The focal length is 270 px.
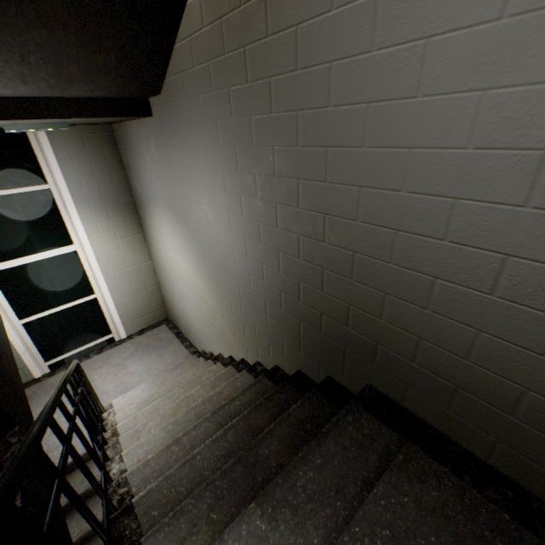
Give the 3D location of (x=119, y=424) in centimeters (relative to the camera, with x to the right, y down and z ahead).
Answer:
(-150, 150, 268)

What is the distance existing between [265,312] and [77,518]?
307 cm

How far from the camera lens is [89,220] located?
3992 millimetres

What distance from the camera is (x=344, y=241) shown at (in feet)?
4.77

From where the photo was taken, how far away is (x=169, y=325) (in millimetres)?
5137

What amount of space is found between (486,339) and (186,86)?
2461 millimetres

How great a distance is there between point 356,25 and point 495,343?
1.35 meters

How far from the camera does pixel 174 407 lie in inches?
103

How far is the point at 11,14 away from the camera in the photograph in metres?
1.44

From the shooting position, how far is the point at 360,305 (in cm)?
153

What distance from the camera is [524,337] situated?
990mm

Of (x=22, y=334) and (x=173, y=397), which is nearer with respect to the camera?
(x=173, y=397)

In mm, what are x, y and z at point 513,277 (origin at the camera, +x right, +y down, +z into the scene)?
(842, 16, 954)

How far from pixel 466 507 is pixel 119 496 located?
1.89 metres

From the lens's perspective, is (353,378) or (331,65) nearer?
(331,65)

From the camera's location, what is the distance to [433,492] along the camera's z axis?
1188 millimetres

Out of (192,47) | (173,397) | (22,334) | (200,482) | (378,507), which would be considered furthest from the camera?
(22,334)

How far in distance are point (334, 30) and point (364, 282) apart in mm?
1122

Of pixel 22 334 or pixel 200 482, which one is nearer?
pixel 200 482

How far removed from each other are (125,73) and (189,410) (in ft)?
9.08

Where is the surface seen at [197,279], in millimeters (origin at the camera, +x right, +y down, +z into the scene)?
(-920, 89, 3365)

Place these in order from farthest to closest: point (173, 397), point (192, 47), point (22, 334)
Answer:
point (22, 334)
point (173, 397)
point (192, 47)

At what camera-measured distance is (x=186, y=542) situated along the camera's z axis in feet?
4.00
